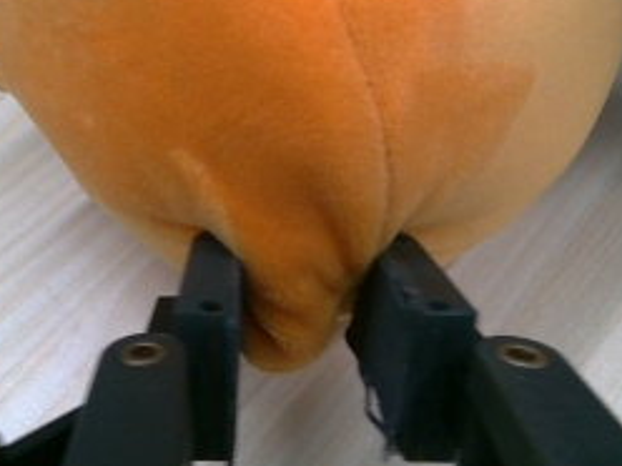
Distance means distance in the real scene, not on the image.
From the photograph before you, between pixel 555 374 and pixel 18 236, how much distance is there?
14.5 centimetres

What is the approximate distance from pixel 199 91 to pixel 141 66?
0.017m

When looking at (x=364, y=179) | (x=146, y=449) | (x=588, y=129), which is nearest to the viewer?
(x=146, y=449)

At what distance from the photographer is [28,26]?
8.3cm

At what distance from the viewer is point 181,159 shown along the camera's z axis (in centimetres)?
8.1

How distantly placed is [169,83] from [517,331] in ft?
0.343

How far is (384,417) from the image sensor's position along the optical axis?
8.5 cm

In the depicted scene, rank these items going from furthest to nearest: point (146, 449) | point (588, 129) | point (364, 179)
point (588, 129) > point (364, 179) > point (146, 449)

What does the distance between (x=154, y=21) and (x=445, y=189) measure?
0.174 feet

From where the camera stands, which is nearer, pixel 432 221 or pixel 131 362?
pixel 131 362

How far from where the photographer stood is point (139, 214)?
0.097 m

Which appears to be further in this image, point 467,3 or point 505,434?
point 467,3

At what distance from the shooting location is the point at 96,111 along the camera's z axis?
0.097 meters

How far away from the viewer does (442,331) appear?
7.5 cm

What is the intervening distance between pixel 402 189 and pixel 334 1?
2.9 cm

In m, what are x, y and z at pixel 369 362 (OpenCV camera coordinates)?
(0.009, 0.021, 0.091)

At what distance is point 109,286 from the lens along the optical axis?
14.5cm

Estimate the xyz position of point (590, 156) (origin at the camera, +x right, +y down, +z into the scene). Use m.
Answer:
(0.084, -0.023, 0.174)

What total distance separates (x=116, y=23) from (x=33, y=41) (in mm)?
14

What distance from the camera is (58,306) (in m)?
0.141

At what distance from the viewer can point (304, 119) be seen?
0.262 feet

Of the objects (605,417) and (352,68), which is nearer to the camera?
(605,417)

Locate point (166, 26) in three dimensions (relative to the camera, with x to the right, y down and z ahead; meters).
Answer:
(-0.023, -0.033, 0.084)
